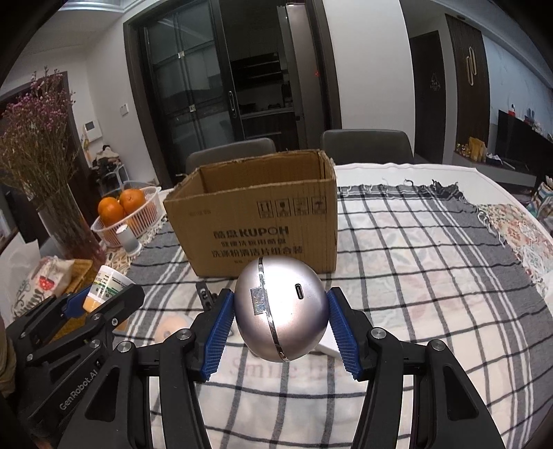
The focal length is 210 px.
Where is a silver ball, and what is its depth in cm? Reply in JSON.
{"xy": [283, 318], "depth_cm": 9.5}
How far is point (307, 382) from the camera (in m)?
0.195
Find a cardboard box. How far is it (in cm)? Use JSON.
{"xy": [235, 212], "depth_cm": 25.7}
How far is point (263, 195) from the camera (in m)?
0.240
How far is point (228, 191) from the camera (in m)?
0.240
